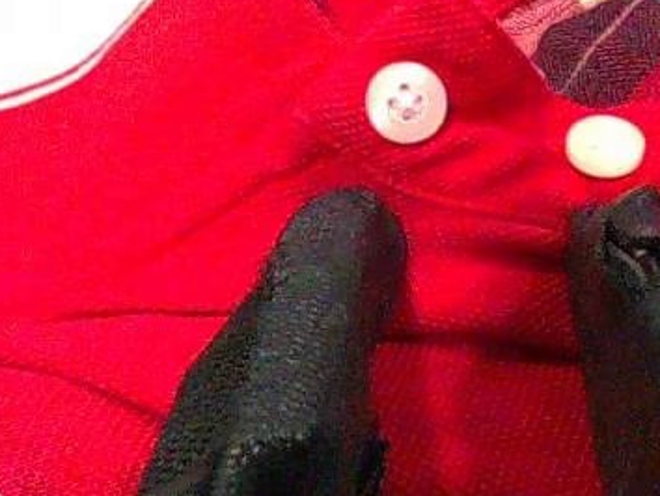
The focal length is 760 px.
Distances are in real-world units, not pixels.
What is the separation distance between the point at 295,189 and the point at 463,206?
2.7 cm

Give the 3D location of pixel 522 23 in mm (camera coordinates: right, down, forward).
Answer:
(34, -39, 126)

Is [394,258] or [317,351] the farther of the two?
[394,258]

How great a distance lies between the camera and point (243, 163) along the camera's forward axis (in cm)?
12.2

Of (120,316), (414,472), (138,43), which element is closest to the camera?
(414,472)

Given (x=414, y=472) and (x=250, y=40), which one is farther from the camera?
(x=250, y=40)

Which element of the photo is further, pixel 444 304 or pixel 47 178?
pixel 47 178

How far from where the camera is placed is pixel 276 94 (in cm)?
12.5

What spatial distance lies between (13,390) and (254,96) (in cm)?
5.6

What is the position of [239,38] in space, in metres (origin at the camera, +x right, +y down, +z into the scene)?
(-0.016, -0.037, 0.131)

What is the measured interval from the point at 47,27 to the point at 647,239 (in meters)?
0.206

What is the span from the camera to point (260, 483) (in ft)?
0.196

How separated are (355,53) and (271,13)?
2.7 centimetres

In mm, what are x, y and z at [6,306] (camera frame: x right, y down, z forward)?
(-49, 9, 122)

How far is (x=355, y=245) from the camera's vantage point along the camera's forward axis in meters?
0.086

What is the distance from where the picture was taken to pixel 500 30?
10.4 centimetres

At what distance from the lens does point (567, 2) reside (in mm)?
126

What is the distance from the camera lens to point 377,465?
89 mm

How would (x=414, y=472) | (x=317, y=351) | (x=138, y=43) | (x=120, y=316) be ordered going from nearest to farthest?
(x=317, y=351), (x=414, y=472), (x=120, y=316), (x=138, y=43)

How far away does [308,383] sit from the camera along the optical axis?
6.4 centimetres

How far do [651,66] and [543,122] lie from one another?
0.024 metres

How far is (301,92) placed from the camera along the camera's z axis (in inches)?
4.85

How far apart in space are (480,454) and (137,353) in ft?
0.159
